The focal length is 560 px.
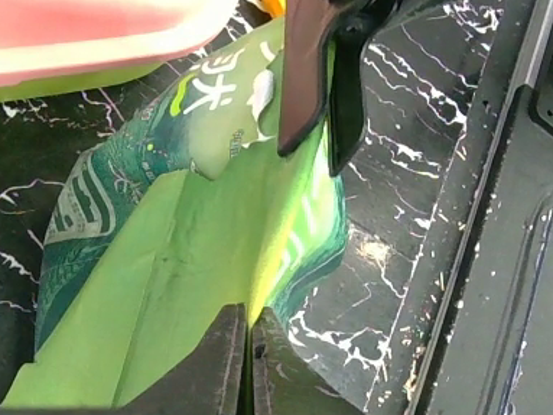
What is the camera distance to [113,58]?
0.269 metres

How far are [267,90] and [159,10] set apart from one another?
117mm

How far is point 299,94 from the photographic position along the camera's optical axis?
6.60 inches

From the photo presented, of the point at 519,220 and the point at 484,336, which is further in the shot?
the point at 519,220

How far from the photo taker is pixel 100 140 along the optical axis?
0.340 m

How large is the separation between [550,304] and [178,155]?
1.208ft

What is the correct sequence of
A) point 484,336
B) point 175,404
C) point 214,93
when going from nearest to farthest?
point 175,404
point 214,93
point 484,336

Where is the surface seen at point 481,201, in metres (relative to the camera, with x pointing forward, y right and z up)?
(0.466, 0.167, 0.004)

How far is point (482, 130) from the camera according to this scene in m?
0.489

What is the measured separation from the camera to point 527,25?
548 millimetres

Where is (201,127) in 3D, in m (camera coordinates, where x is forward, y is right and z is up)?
(0.193, -0.026, 0.027)

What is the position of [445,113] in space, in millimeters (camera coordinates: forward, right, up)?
(465, 136, 75)

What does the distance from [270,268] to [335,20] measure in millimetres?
79

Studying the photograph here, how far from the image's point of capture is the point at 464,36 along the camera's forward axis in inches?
19.75

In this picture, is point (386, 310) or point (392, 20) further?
point (386, 310)

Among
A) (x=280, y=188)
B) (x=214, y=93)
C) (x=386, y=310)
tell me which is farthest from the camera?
(x=386, y=310)

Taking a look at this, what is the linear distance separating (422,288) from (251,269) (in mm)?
303

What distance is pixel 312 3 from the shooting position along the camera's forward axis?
18.2 centimetres

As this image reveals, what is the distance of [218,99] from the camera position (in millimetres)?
195

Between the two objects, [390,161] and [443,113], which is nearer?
[390,161]

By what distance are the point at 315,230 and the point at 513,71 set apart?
437 millimetres

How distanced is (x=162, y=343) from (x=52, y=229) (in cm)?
13.5

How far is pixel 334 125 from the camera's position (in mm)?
167
